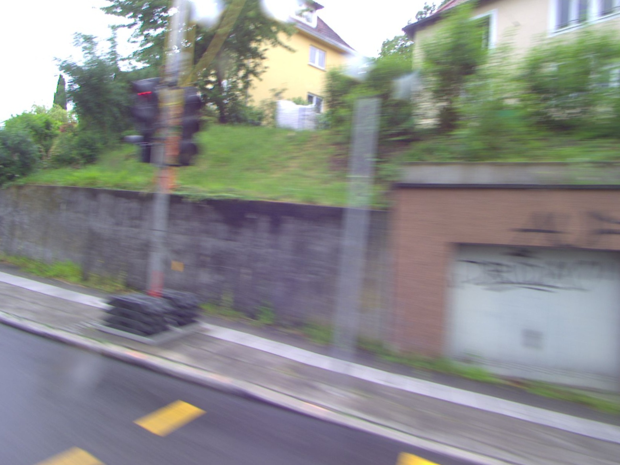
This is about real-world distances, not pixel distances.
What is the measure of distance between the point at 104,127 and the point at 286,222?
7.69 m

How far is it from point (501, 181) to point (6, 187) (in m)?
11.0

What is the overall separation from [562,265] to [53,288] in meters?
8.32

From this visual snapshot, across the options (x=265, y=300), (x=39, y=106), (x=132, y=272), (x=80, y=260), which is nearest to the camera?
(x=265, y=300)

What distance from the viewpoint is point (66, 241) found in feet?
27.3

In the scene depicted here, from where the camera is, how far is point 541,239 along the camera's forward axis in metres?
5.15

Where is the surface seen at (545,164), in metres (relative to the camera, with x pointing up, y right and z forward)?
(1.00, 3.63, 6.14)

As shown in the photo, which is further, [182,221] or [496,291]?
[182,221]

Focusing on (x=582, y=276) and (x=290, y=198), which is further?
(x=290, y=198)

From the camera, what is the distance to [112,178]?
8129mm

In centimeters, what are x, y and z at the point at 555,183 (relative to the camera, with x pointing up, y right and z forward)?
(65, 343, 555)

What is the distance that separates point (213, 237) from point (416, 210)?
3.45 m

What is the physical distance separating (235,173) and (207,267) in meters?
2.54

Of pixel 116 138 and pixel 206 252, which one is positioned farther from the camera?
pixel 116 138

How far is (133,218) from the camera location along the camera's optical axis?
7588 millimetres

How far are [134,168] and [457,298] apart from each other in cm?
758

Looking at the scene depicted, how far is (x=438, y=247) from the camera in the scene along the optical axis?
5503mm

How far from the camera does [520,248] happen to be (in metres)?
5.50

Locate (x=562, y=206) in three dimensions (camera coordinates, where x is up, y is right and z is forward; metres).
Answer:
(0.32, 3.24, 5.10)

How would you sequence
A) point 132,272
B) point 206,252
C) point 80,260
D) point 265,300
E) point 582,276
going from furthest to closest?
1. point 80,260
2. point 132,272
3. point 206,252
4. point 265,300
5. point 582,276

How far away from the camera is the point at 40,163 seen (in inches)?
418

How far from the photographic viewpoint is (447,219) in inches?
216

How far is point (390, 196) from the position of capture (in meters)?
6.03
